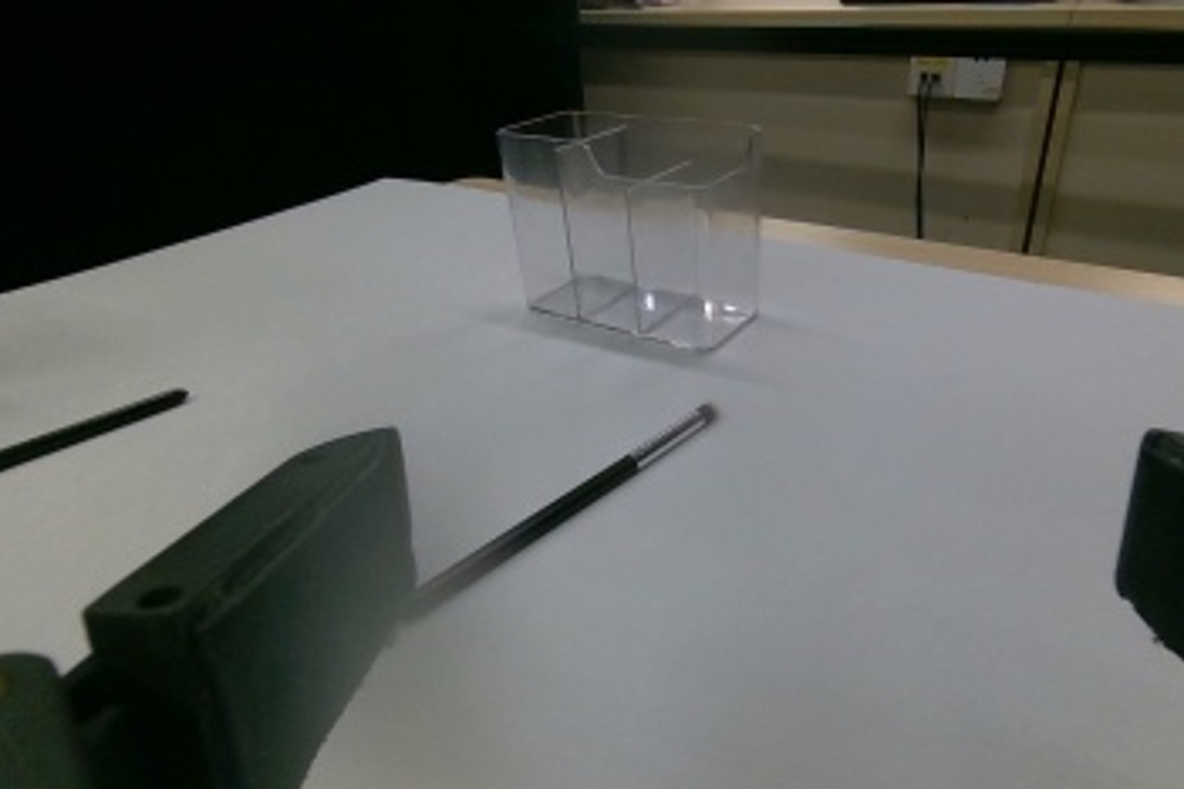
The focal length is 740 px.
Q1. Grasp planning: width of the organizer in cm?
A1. 13.1 cm

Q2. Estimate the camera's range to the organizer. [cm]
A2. 34.2 cm

